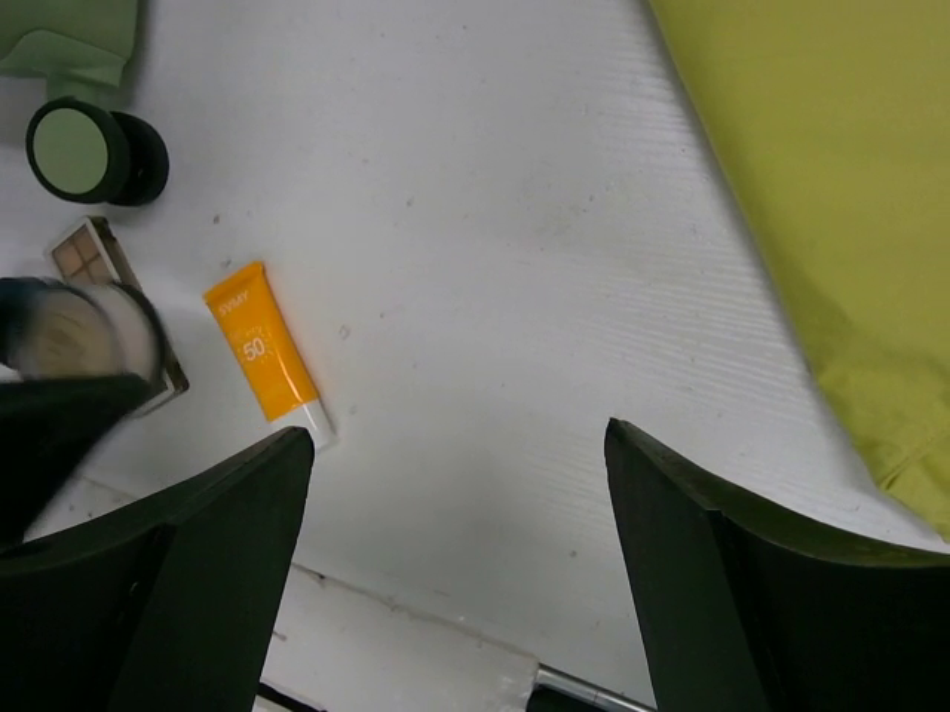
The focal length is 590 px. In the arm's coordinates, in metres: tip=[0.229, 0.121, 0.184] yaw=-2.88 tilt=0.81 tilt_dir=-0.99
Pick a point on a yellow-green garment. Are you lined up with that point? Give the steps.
Yellow-green garment: at (820, 95)
Spot straight below the gripper: (570, 361)
Error right in the image ≈ 0.103 m
Error up in the image ≈ 0.110 m
Image right, in the arm's axes = (cos(yaw), sin(yaw)) = (cos(-2.88), sin(-2.88)) = (-0.966, -0.259)
Image up, in the arm's axes = (-sin(yaw), cos(yaw)) = (0.259, -0.966)
Move = error right × image right + error up × image up = 0.103 × (-0.966, -0.259) + 0.110 × (0.259, -0.966) = (-0.071, -0.133) m
Goal = tip + move = (0.229, 0.121) + (-0.071, -0.133) = (0.158, -0.012) m
Distance to move = √((-0.071)² + (-0.133)²) = 0.151 m
Lined up (within 0.02 m)? 0.151 ≥ 0.02, so no
